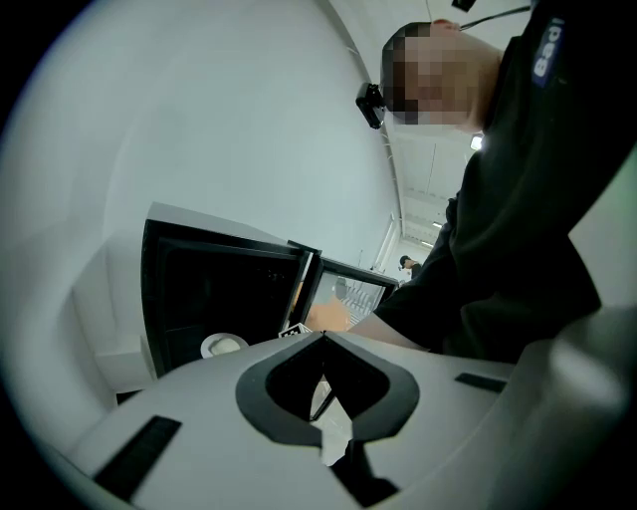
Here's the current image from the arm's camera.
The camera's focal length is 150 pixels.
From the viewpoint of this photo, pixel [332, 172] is 120.3 centimeters away.
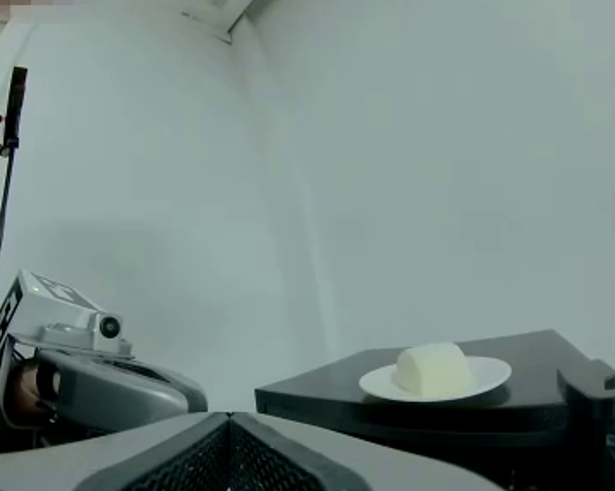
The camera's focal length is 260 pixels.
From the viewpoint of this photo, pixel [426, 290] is 68.9 centimeters away.
